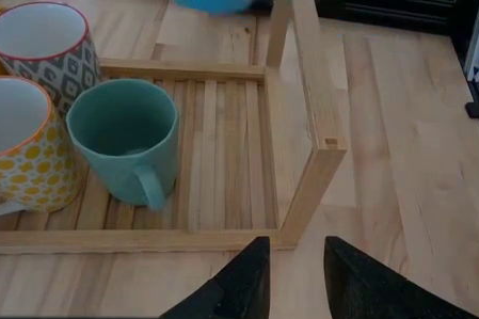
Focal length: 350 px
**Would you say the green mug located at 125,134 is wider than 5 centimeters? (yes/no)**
yes

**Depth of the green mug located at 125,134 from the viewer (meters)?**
0.353 meters

